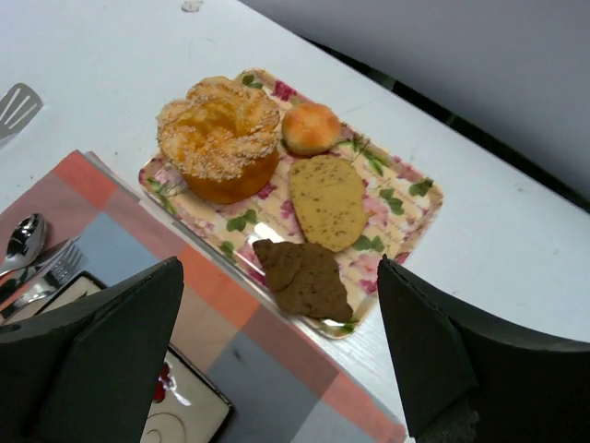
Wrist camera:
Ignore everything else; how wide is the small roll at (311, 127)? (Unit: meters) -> About 0.066 m.
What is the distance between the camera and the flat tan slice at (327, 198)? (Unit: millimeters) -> About 386 mm.
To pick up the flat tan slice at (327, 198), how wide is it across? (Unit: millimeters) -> About 75 mm.
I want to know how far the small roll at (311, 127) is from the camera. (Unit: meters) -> About 0.402 m.
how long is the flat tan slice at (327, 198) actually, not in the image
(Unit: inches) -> About 4.4 in.
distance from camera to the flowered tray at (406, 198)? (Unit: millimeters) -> About 415 mm.
